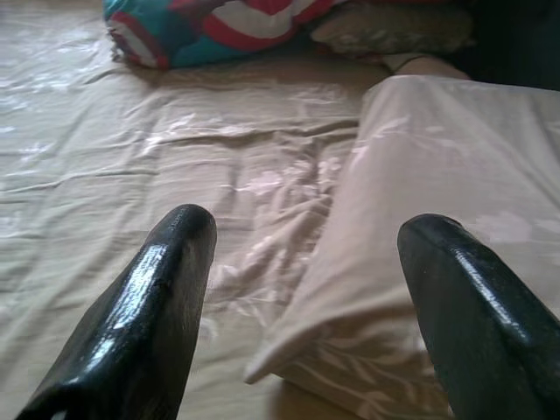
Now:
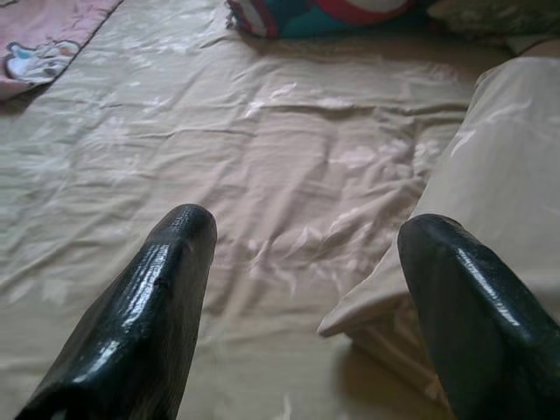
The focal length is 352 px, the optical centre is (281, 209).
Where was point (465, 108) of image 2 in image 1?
[357, 124]
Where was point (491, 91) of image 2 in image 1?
[376, 107]
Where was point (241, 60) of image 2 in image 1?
[132, 94]
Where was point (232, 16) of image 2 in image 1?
[117, 48]
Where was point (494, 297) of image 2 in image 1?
on the gripper
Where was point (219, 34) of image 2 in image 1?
[104, 68]
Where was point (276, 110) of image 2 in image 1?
[177, 144]
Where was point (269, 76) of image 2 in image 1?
[164, 109]
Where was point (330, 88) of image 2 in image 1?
[229, 116]
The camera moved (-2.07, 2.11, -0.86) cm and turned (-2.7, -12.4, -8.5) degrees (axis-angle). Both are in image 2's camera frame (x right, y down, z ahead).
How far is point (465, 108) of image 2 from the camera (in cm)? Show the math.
In image 1: (357, 124)
Lens distortion: small
Corrected for the turn = (357, 124) rotated by (2.7, 12.4, 8.5) degrees = (458, 118)
Disparity in y = 118 - 108 = 10 px
Pixels from centre = 118 - 209 = -91 px
Depth = (focal length × move down - pixels from centre × move ahead) / disparity = (352 × 2.11 - (-91) × (-0.86)) / 10 = (742.72 - 78.26) / 10 = 664.46 / 10 = 66.4 cm
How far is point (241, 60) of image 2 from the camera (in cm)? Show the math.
In image 1: (132, 94)
Lens distortion: small
Corrected for the turn = (132, 94) rotated by (2.7, 12.4, 8.5) degrees = (232, 68)
Disparity in x = 232 - 241 = -9 px, too small to triangulate
Estimated depth ≈ 78.3 cm
